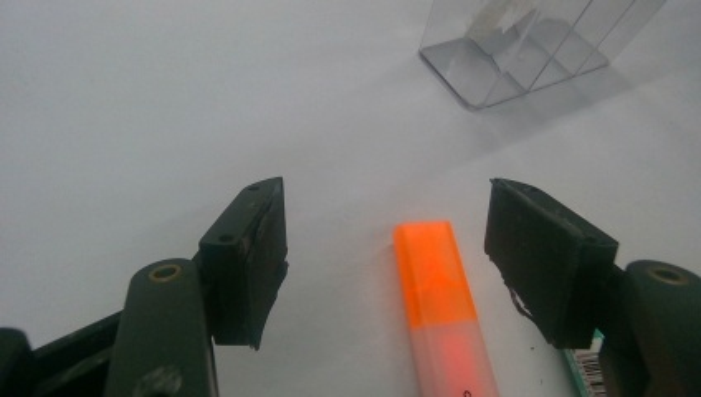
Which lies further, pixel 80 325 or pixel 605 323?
pixel 80 325

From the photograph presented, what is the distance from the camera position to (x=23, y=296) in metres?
0.127

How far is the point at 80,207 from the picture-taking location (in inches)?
5.78

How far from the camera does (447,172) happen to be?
178 millimetres

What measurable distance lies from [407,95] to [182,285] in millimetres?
172

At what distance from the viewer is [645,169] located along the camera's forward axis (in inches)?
7.66

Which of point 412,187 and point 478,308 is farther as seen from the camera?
point 412,187

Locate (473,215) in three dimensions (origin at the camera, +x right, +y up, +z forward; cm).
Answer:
(5.7, -0.8, 16.6)

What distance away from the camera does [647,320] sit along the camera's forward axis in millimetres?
55

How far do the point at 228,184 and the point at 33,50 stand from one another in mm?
140

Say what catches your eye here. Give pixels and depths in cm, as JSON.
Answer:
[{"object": "green-and-white marker", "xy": [584, 364], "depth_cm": 12.3}, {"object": "orange highlighter", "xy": [435, 305], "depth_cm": 12.7}]

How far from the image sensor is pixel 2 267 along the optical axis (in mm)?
131

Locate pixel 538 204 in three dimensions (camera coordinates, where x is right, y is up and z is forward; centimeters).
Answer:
(4.3, -0.1, 8.1)

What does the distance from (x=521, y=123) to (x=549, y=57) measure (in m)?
0.037

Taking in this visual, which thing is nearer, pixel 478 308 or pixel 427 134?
pixel 478 308

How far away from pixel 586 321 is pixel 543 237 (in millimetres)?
18

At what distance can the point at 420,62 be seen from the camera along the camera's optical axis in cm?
22.2

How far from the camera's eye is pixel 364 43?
0.226m
